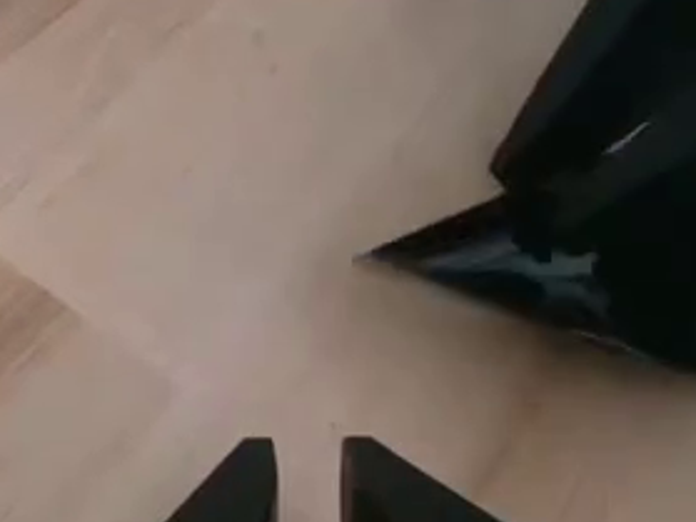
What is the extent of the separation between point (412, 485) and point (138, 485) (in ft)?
0.174

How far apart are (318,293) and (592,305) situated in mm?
47

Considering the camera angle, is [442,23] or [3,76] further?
[442,23]

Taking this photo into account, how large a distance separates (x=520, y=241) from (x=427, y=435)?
0.122ft

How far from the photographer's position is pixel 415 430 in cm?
13.9

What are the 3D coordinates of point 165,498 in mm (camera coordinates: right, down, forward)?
(-29, 37, 122)

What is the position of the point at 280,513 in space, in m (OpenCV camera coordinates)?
(-0.011, 0.040, 0.126)

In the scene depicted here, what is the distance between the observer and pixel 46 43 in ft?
0.514

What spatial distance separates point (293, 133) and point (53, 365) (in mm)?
66

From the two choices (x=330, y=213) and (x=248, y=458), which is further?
(x=330, y=213)

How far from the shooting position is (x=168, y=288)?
139mm

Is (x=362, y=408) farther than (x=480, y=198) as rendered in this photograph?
No

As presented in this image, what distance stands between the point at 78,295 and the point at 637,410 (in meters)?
0.103

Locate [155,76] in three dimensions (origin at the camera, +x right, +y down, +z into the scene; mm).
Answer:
(-38, -36, 160)

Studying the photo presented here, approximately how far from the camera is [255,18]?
0.174 meters

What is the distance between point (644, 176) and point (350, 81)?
2.47 inches

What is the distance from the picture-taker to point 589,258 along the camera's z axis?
0.477ft

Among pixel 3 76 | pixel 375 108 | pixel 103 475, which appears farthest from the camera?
pixel 375 108

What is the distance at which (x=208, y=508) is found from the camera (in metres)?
0.079

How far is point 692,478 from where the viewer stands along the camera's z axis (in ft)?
0.491

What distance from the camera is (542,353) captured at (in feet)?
0.504

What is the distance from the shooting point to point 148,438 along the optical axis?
126 millimetres

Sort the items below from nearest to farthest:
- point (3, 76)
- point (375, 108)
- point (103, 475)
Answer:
point (103, 475)
point (3, 76)
point (375, 108)
